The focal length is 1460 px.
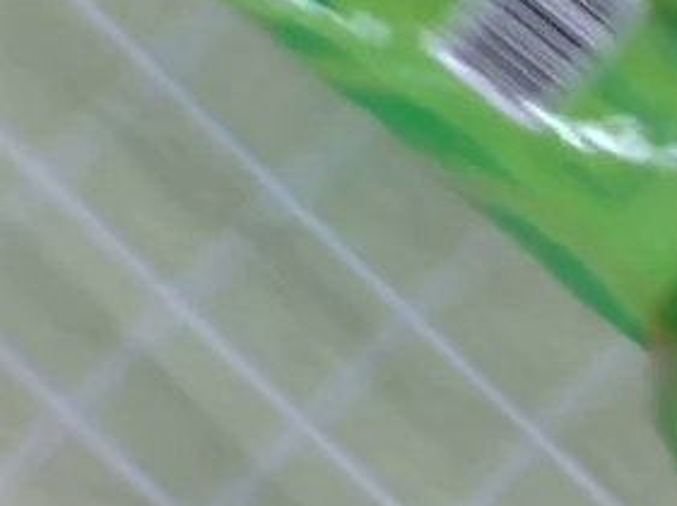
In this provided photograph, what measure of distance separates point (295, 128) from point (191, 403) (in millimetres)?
84

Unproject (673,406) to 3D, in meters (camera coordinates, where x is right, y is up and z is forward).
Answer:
(0.078, -0.036, 0.342)

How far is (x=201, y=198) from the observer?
1.360 feet

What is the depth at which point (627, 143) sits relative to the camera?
319mm

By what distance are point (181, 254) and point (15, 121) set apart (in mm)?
60

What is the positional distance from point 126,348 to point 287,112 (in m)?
0.082

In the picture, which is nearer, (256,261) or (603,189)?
(603,189)

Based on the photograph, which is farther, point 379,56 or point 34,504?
point 34,504

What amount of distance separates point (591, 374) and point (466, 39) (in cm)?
13.7

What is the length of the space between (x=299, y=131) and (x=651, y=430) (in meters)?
0.132

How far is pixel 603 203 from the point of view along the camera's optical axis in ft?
1.067

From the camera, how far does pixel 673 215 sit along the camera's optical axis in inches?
12.75

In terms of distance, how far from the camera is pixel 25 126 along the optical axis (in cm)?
41.4

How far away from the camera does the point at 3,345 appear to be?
422mm

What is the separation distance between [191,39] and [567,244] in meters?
0.133

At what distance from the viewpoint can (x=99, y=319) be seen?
420 millimetres

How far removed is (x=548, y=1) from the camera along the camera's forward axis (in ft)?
1.037

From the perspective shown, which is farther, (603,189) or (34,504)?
(34,504)

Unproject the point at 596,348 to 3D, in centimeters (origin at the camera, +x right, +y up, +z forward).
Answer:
(7.4, -2.7, 41.7)

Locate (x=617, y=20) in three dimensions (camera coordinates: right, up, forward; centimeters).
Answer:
(6.1, 5.1, 31.5)

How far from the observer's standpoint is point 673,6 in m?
0.319
